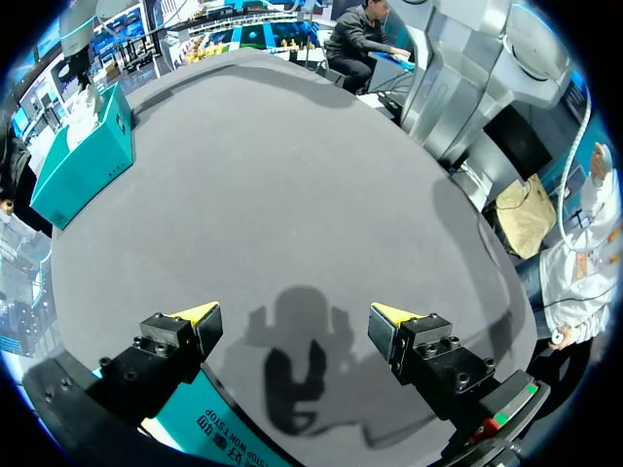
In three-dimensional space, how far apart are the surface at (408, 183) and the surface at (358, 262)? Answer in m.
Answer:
0.203 m
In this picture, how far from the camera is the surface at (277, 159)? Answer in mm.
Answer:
356 mm
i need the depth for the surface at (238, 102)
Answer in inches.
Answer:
17.0 in
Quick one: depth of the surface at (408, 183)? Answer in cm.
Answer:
36.4 cm
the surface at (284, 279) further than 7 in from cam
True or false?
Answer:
True
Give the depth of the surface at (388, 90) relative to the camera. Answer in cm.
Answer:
93.2 cm
